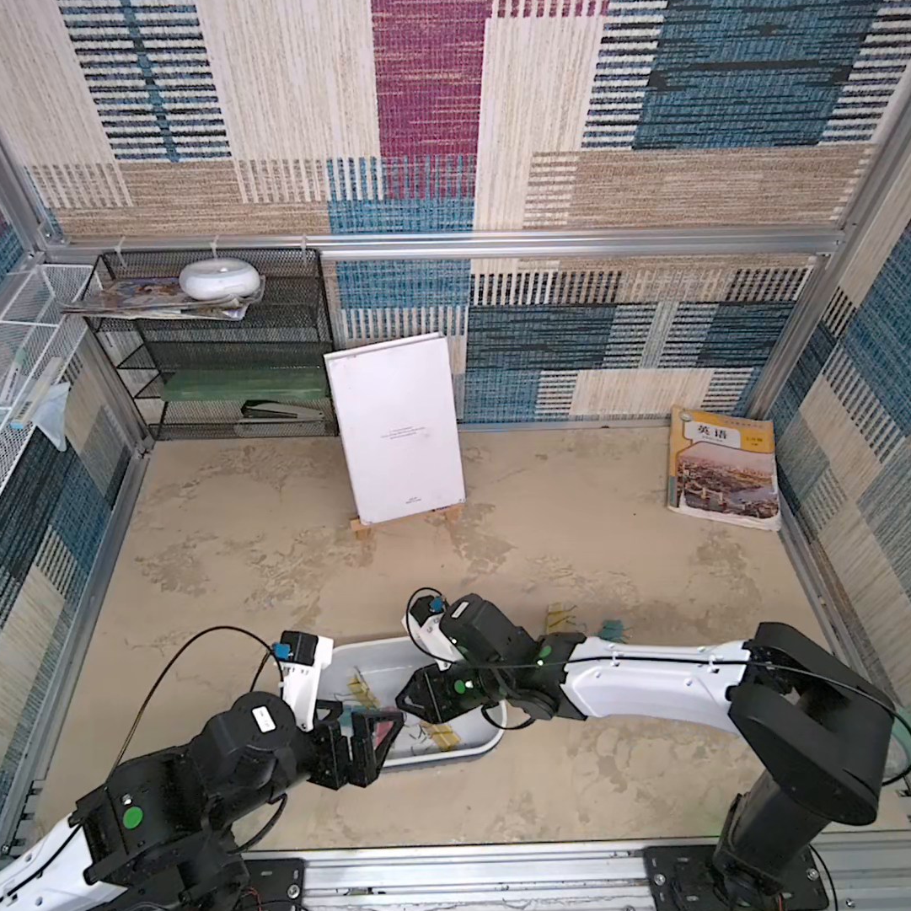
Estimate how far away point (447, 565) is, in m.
1.04
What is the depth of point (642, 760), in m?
0.85
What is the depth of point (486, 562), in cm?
103.9
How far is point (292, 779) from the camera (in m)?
0.59
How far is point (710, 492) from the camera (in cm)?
110.9
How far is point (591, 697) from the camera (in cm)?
60.1
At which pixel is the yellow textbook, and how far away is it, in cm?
(722, 467), 114.8 cm
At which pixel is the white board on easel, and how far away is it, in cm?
(402, 444), 95.9 cm
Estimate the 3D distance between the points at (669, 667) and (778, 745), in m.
0.11
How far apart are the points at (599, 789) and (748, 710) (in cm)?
42.5
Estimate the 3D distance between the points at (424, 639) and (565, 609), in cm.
27.4
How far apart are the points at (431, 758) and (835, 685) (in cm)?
46.1
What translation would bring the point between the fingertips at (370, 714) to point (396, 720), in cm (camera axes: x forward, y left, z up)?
-4.4, -3.1, 0.8
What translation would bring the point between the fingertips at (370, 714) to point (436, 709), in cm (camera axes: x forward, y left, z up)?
2.7, -7.4, -0.4
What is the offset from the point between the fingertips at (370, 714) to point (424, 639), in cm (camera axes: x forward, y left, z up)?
8.3, -6.0, 6.4
